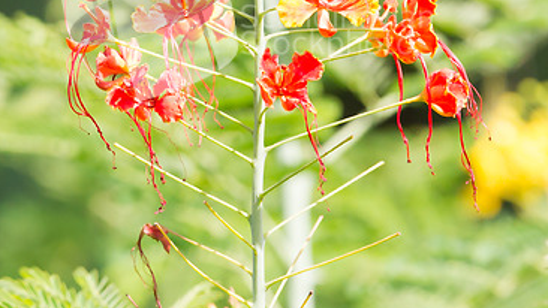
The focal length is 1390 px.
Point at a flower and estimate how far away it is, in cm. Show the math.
Pixel: (142, 94)
Edge pixels: (119, 45), (165, 204)
Span in pixels = sqrt((165 - 119)**2 + (204 - 45)**2) = 166 px
Physical span ~ 5.9 cm
Distance from the camera = focal length * physical span / span in pixels = 1390 * 5.9 / 166 = 49.4 cm
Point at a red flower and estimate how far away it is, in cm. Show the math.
Pixel: (452, 105)
Edge pixels: (442, 44), (475, 207)
Span in pixels = sqrt((475 - 442)**2 + (207 - 44)**2) = 166 px
Physical span ~ 6.2 cm
Distance from the camera = focal length * physical span / span in pixels = 1390 * 6.2 / 166 = 51.9 cm
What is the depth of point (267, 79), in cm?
49.3
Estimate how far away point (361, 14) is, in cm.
49.8
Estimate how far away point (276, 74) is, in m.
0.494
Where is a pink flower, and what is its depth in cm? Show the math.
Pixel: (292, 88)
Edge pixels: (268, 50), (322, 190)
Span in pixels = sqrt((322 - 268)**2 + (190 - 50)**2) = 150 px
Physical span ~ 5.3 cm
Distance from the camera = focal length * physical span / span in pixels = 1390 * 5.3 / 150 = 49.1 cm
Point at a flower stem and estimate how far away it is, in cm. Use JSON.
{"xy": [258, 94], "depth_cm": 50.3}
